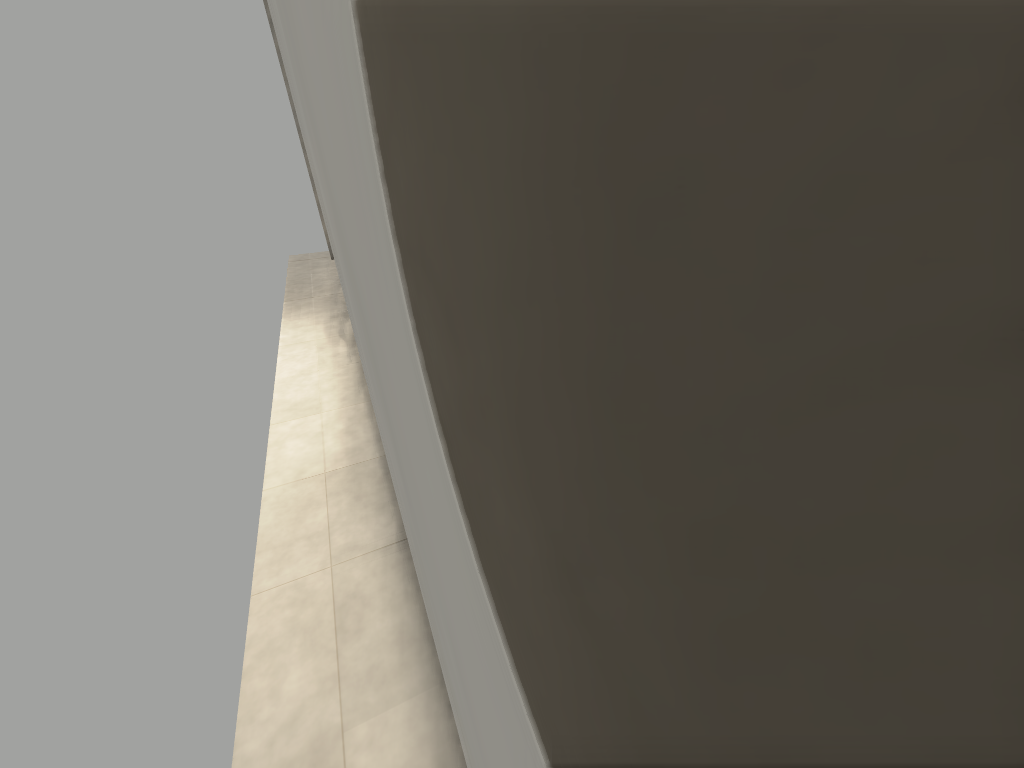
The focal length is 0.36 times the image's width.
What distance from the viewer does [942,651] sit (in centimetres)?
7.0

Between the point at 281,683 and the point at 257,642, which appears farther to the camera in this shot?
the point at 257,642

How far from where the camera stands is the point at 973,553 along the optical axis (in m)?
0.063

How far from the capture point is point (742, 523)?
105 mm

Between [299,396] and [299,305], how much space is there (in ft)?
6.325

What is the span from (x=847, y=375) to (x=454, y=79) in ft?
0.770

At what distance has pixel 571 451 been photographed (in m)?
0.190

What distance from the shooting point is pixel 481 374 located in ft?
0.993

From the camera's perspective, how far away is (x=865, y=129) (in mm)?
63

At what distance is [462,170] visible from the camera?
0.770 ft

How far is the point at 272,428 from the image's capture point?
2.447 m

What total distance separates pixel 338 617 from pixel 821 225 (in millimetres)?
1821

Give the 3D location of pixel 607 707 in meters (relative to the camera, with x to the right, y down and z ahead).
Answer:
(0.055, 0.187, 0.227)

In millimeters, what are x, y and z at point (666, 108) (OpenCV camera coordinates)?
(38, -67, 96)

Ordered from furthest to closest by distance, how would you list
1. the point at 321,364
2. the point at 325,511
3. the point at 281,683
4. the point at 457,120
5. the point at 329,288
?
the point at 329,288, the point at 321,364, the point at 325,511, the point at 281,683, the point at 457,120

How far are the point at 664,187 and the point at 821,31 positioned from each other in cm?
3.9

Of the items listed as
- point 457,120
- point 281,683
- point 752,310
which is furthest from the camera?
point 281,683

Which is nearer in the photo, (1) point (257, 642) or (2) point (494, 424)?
(2) point (494, 424)

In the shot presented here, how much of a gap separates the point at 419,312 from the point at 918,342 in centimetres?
47.8

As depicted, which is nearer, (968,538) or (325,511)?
(968,538)

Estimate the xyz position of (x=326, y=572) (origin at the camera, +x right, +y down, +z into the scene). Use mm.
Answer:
(-773, 785, 1633)

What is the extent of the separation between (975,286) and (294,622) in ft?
6.214

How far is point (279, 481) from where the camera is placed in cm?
206.9
